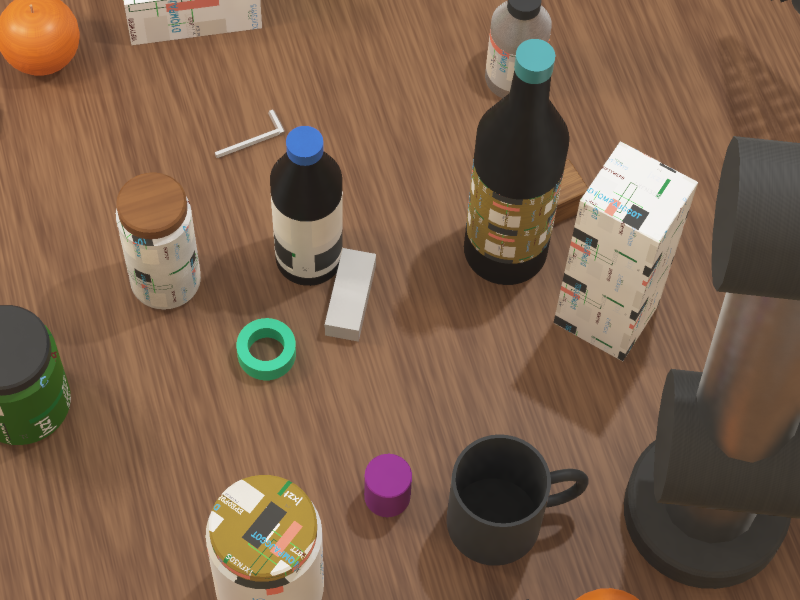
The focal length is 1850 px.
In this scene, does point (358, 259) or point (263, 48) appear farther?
point (263, 48)

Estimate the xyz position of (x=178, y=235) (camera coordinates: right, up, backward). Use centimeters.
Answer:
(-18.3, 5.3, -153.3)

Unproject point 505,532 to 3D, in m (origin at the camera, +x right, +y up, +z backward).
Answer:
(0.083, -0.184, -1.465)

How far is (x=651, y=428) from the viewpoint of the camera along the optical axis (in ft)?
5.23

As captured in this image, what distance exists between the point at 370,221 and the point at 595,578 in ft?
1.27

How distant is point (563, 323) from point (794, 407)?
13.10 inches

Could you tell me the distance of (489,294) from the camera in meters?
1.65

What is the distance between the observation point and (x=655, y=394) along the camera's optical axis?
1.61 metres

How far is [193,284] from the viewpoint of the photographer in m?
1.62

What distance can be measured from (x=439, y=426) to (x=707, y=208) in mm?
332

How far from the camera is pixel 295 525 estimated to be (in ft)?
4.57

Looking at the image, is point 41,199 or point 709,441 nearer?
point 709,441

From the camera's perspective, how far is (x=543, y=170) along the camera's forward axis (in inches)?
58.71

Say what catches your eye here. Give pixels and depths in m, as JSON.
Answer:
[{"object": "block", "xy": [350, 294], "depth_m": 1.623}]

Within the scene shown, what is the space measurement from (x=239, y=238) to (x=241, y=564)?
0.39m

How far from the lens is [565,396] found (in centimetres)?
160.7

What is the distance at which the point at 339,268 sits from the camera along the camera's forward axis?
1635mm

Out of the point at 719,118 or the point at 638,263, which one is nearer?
the point at 638,263
